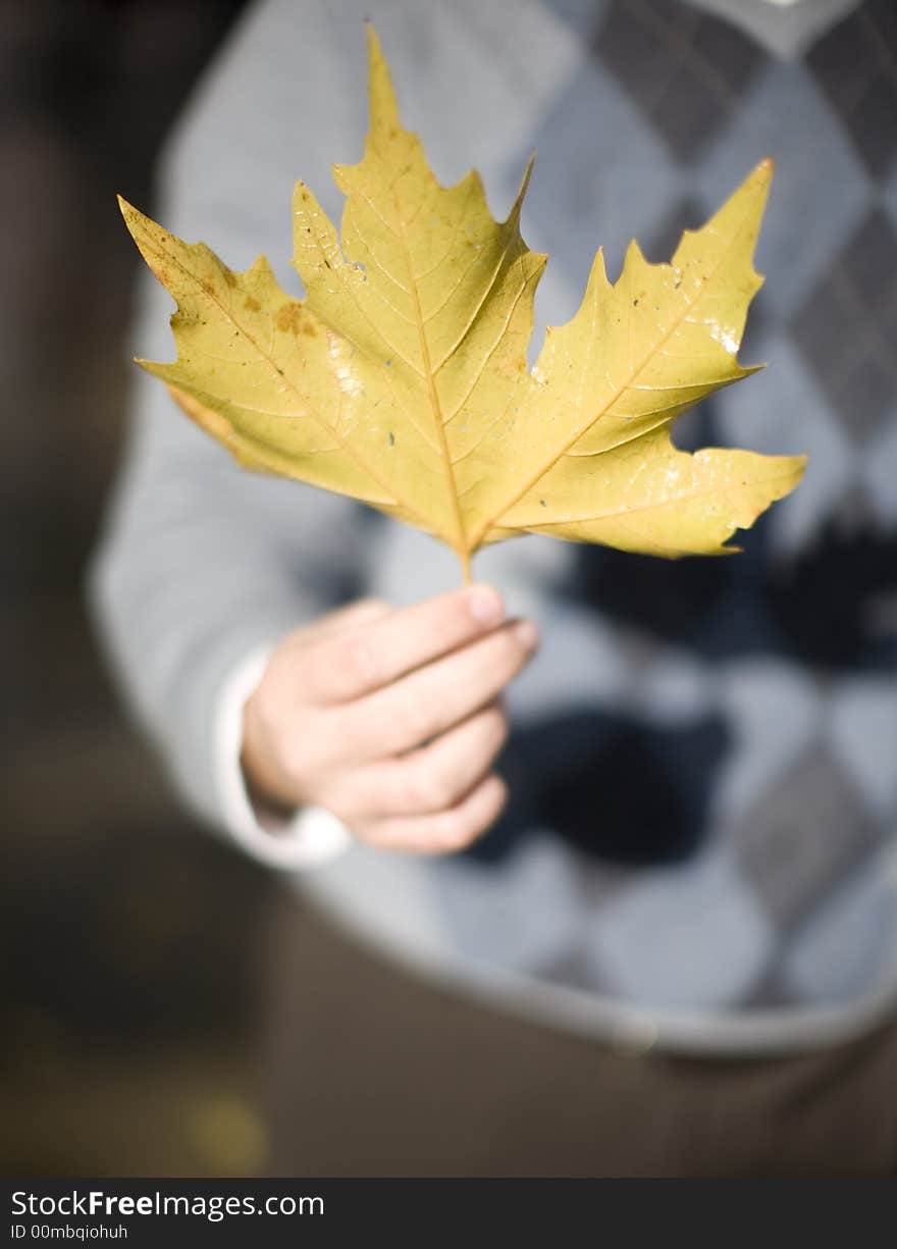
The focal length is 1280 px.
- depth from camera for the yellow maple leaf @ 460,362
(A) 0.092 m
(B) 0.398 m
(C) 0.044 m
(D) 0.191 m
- B
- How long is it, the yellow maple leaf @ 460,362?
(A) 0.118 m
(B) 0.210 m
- B
